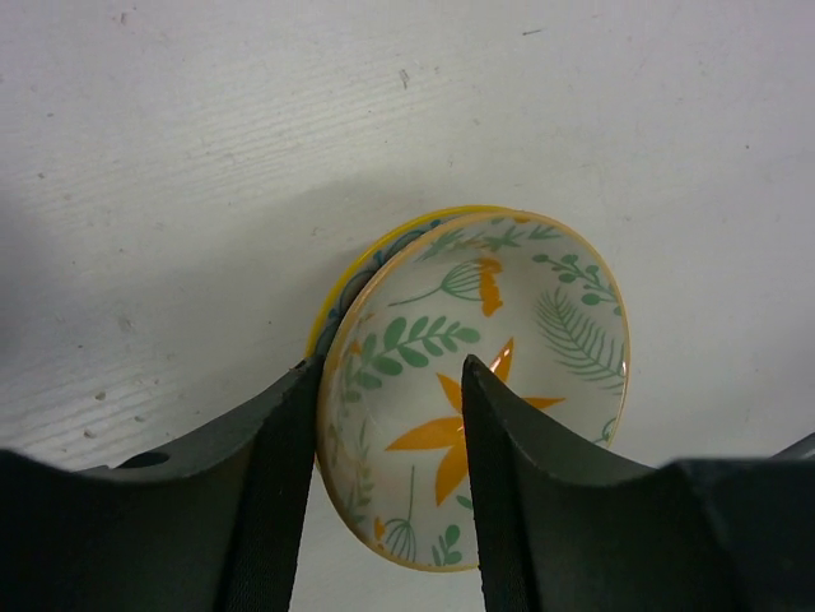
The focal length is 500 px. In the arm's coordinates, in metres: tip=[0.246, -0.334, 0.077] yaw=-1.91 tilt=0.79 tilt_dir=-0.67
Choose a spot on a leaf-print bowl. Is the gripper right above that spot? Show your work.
Leaf-print bowl: pixel (504, 287)
Where the gripper would land: (360, 366)
Error right in the image ≈ 0.057 m
Error up in the image ≈ 0.029 m
Image right, in the arm's axes = (cos(yaw), sin(yaw)) = (cos(-1.91), sin(-1.91)) = (-0.333, -0.943)
Image up, in the arm's axes = (-sin(yaw), cos(yaw)) = (0.943, -0.333)
Move = error right × image right + error up × image up = 0.057 × (-0.333, -0.943) + 0.029 × (0.943, -0.333) = (0.008, -0.063) m
Target = tip + move = (0.246, -0.334) + (0.008, -0.063) = (0.254, -0.397) m
Distance to move = √(0.008² + (-0.063)²) = 0.064 m
Lined up (within 0.02 m)? 0.064 ≥ 0.02, so no
